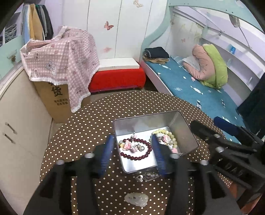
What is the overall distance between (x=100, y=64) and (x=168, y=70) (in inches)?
34.10

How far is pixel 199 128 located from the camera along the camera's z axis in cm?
11.3

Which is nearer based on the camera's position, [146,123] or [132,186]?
[132,186]

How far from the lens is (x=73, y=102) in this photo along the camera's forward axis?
27.16 inches

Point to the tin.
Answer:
[187, 132]

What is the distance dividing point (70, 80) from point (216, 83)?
164.7 centimetres

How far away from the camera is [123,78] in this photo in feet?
4.12

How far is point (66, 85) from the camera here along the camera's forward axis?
2.278ft

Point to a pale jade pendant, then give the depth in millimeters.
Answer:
[136,198], 141 millimeters

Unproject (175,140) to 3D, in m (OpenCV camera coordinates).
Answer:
(0.105, 0.072, 0.228)

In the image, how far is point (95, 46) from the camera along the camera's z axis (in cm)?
103.0

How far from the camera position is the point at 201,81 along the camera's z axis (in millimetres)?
1131

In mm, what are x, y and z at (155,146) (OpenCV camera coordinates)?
(23, 36, 97)

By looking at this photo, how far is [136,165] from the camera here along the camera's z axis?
0.19 meters

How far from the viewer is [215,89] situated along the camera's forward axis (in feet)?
3.65

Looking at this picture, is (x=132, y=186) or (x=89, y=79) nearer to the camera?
(x=132, y=186)

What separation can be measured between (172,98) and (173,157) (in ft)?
1.01

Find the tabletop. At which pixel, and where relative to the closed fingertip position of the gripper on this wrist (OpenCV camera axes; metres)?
(83, 125), offset (-0.126, 0.003, 0.105)

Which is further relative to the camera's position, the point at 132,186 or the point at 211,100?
the point at 211,100

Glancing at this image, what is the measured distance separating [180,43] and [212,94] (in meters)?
1.04
